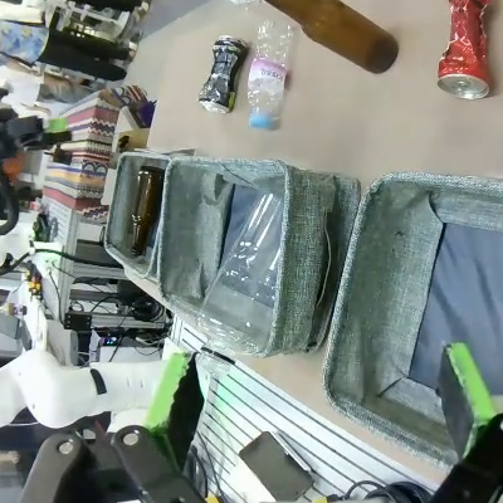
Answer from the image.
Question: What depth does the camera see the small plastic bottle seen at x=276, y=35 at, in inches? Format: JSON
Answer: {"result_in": 27.0}

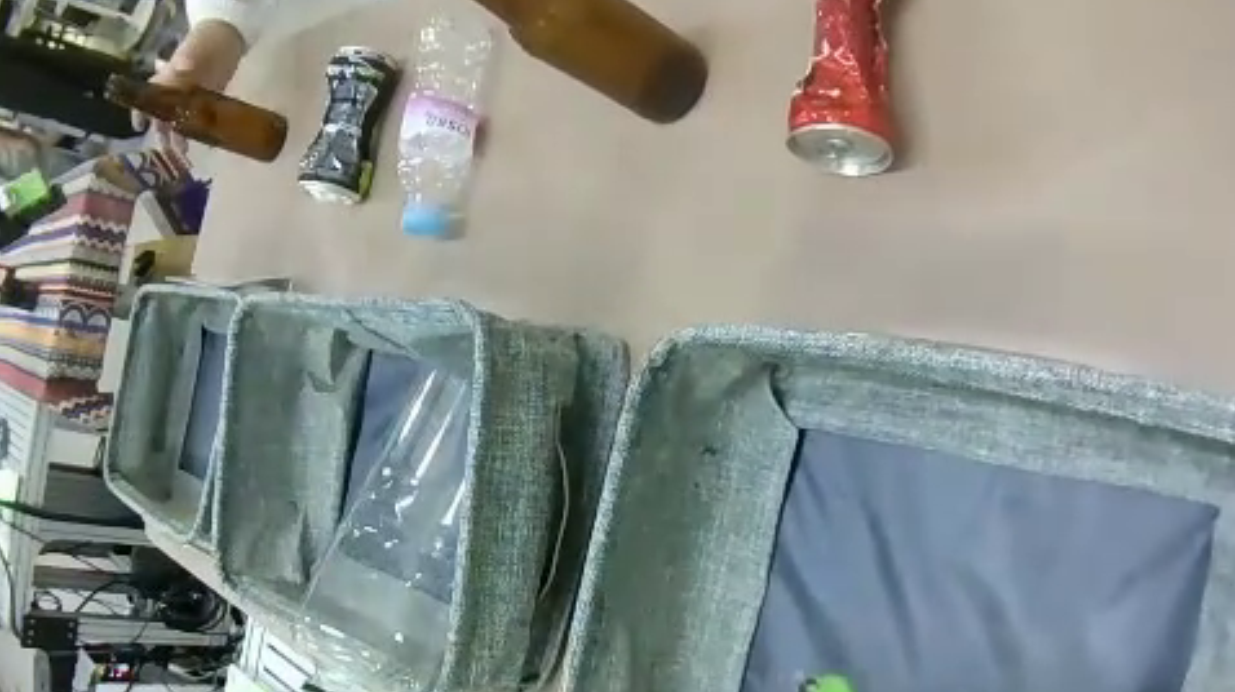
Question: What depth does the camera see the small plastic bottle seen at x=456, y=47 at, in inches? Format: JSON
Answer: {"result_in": 27.0}

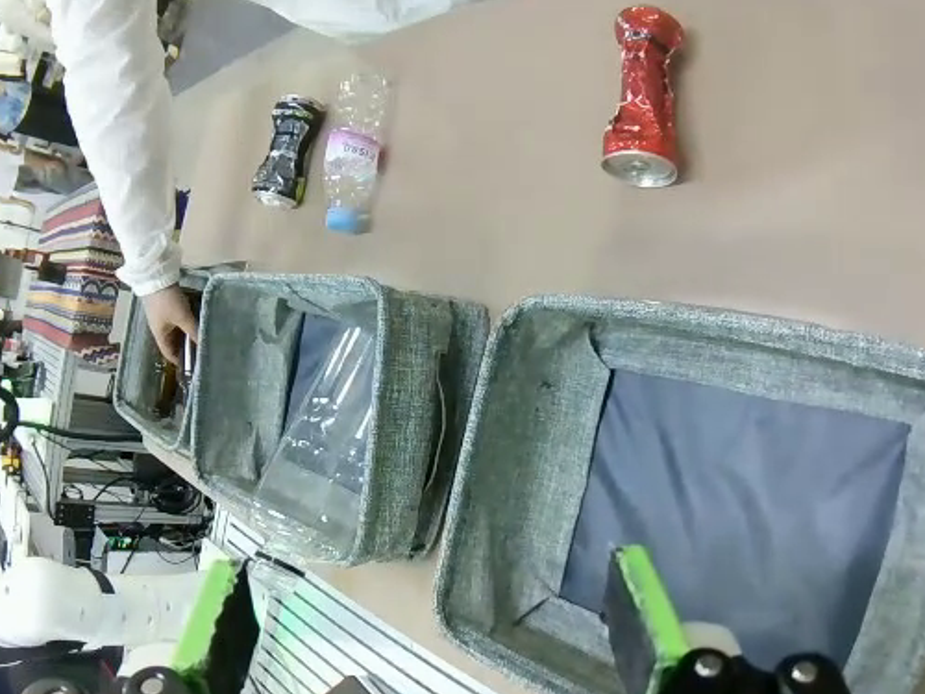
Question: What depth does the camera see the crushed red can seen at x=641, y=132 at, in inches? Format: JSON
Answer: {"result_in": 15.6}

